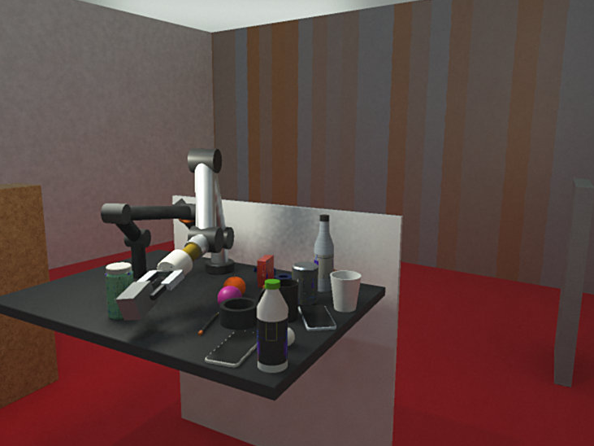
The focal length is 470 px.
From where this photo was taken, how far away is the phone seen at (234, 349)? 1.04 m
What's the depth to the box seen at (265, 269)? 1.45 m
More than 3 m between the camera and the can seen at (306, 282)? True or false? False
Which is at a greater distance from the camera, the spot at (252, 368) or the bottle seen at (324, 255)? The bottle seen at (324, 255)
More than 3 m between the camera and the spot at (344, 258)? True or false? False
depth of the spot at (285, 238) 1.75 m
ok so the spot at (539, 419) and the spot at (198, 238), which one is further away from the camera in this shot The spot at (539, 419)
